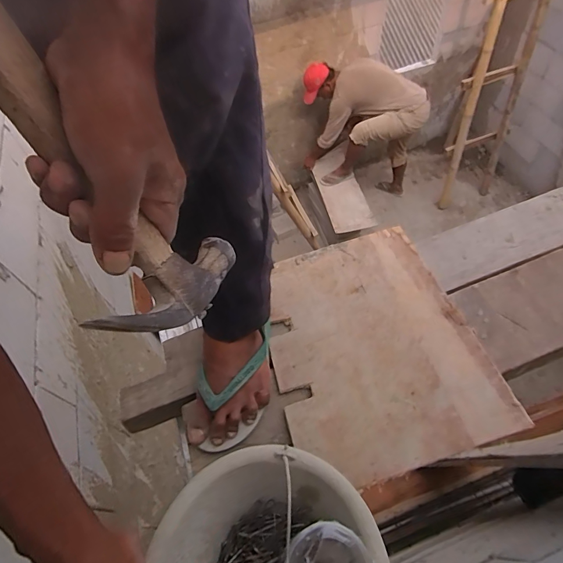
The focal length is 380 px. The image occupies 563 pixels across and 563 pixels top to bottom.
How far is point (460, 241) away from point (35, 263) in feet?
3.86

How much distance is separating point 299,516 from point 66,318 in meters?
1.04

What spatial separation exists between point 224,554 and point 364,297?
421 millimetres

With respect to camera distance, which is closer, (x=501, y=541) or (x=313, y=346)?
(x=313, y=346)

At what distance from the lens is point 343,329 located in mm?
609

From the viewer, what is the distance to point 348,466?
49.1 centimetres

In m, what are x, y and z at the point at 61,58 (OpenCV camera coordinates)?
(-0.126, -0.127, 0.217)

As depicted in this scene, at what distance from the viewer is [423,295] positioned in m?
0.62

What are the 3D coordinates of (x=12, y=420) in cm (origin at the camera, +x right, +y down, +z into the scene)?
(-20.6, 10.6, 29.1)

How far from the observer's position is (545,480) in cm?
122.0

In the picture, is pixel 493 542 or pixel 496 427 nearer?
pixel 496 427

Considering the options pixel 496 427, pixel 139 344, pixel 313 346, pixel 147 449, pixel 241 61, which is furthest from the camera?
pixel 139 344

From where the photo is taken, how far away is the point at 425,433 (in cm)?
49.7

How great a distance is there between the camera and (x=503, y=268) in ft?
2.10

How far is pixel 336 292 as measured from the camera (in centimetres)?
65.3

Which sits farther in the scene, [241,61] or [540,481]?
[540,481]

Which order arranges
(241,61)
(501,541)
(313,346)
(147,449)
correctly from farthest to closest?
(147,449)
(501,541)
(313,346)
(241,61)

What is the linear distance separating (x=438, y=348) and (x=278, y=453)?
278 millimetres

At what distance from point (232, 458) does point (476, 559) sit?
996 mm

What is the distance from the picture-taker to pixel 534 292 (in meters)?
0.60

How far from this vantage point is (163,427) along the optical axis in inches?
69.76

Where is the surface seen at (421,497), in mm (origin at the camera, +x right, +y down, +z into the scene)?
(757, 1169, 2055)

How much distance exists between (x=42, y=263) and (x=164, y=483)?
3.420ft
